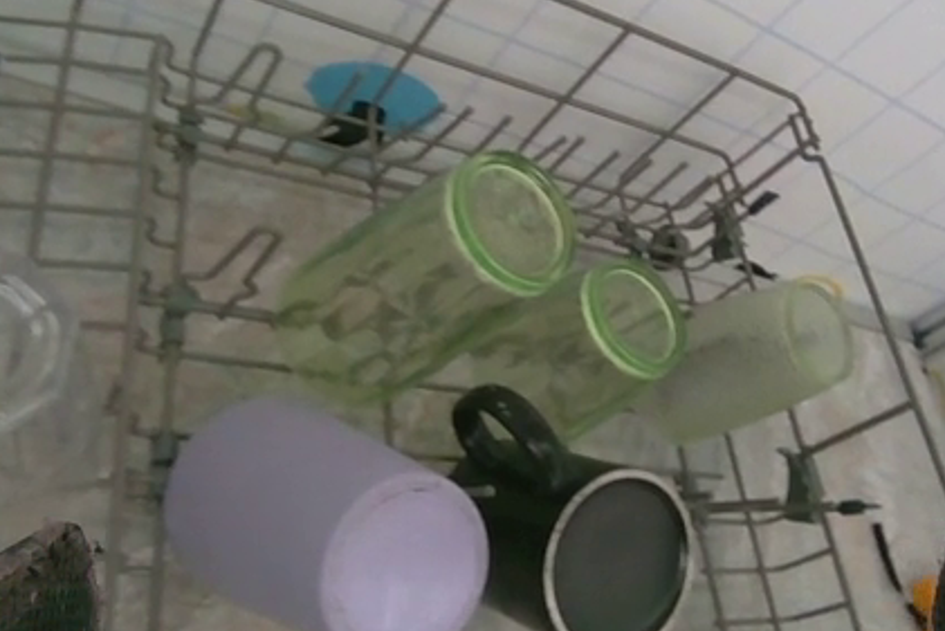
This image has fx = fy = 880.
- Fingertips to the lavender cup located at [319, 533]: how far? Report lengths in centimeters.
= 19
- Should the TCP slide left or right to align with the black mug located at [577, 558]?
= right
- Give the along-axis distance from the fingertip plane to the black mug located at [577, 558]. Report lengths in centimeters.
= 19
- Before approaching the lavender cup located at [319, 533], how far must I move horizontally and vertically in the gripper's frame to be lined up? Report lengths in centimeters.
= 6 left, 12 down
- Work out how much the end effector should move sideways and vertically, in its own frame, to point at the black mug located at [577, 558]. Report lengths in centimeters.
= 3 right, 19 down
